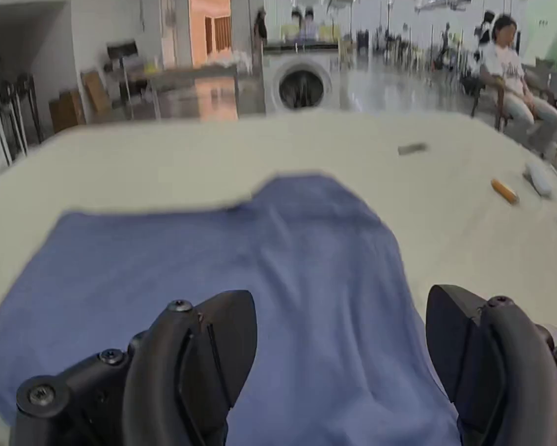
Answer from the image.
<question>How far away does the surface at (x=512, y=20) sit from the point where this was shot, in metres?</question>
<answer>Around 1.166 m</answer>
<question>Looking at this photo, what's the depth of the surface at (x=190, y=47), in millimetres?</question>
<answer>Around 6076 mm</answer>
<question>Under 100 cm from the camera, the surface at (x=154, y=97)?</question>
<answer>No</answer>
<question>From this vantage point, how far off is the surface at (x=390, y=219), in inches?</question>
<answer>Around 17.2 in</answer>
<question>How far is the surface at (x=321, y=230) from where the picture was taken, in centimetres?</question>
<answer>Around 42.1 cm</answer>
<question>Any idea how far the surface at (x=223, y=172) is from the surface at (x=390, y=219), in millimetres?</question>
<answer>Around 397 mm</answer>
